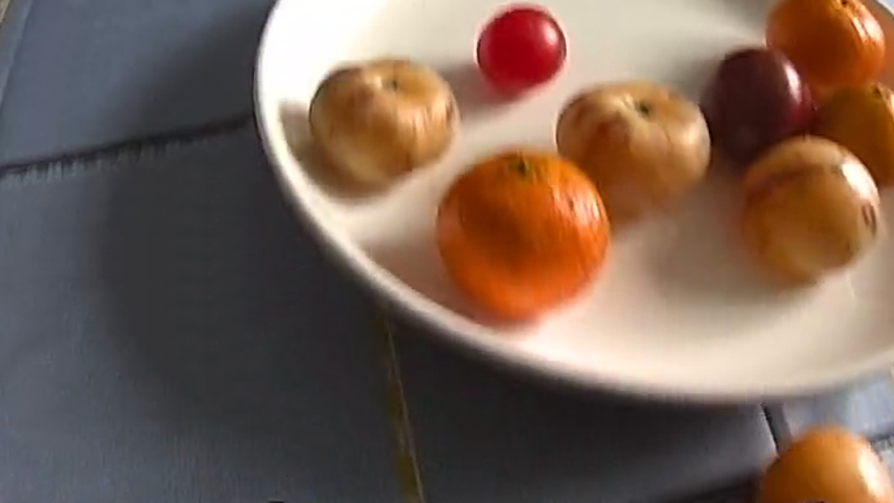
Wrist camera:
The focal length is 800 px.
Width-wise, the red tomato seen at (518, 46) comes in at 1.2 in.
In this image, the depth of the red tomato seen at (518, 46) is roughly 10.1 in.
